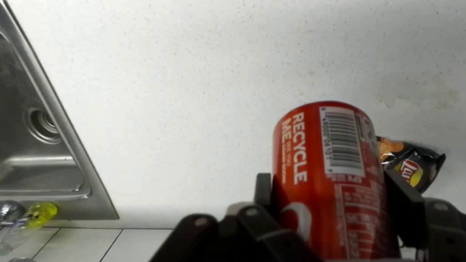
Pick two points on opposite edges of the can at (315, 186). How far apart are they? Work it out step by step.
Real span: about 5.1 cm
Endpoints: (273, 195), (383, 174)
Span in pixels = sqrt((383 - 273)^2 + (195 - 174)^2) = 112 px
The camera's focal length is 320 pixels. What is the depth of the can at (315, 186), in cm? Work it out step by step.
Depth = focal length * real span / span in pixels = 320 * 5.1 / 112 = 14.6 cm
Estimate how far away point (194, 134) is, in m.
0.681
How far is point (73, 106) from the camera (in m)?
0.690
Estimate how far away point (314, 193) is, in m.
0.136
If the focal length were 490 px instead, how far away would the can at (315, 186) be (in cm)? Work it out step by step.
Depth = focal length * real span / span in pixels = 490 * 5.1 / 112 = 22.3 cm
